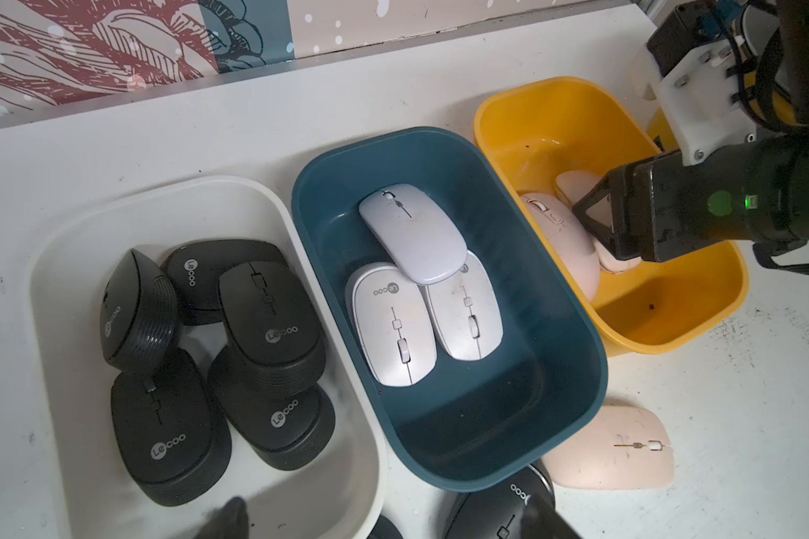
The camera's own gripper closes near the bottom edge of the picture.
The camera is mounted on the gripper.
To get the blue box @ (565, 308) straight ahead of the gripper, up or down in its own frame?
down
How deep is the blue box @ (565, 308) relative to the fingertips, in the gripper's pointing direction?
approximately 17.5cm
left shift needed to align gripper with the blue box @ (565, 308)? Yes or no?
no
